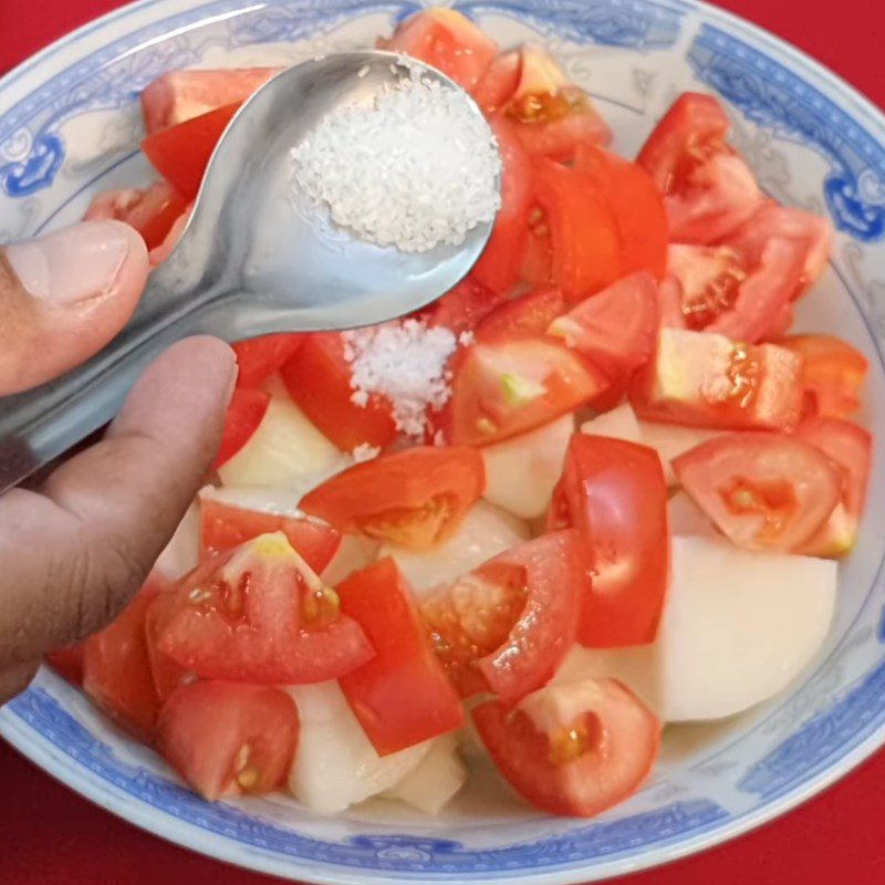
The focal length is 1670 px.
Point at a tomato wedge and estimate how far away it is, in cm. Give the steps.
Pixel: (261, 621)
Opposite edges: (173, 607), (367, 641)
Apparent size = √((367 - 173)² + (641 - 607)²) = 197 px
Real size ≈ 4.0 cm
Distance = focal length × real size / apparent size = 1670 × 4.0 / 197 = 33.9 cm
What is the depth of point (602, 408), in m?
0.40
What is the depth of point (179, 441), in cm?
31.4
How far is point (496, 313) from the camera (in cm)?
39.1
